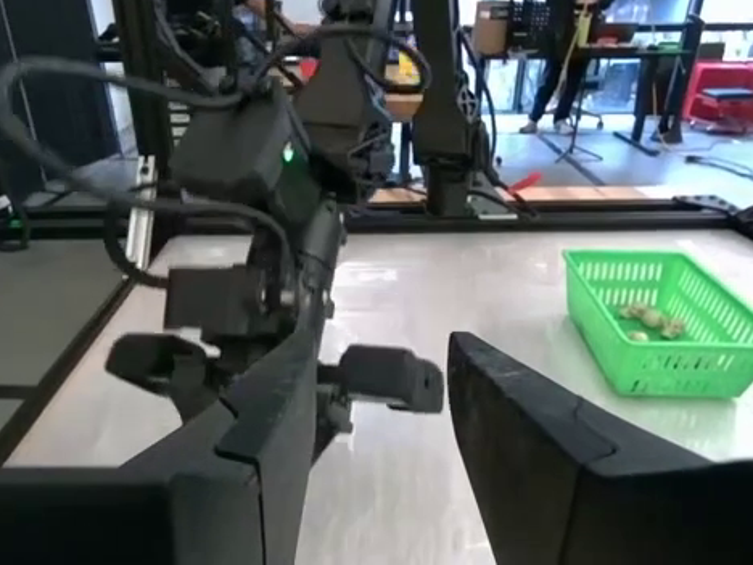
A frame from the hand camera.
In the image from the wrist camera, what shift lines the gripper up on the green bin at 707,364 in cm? right: 24.1 cm, down: 13.0 cm
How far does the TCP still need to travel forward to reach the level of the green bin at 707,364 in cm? 22.0 cm
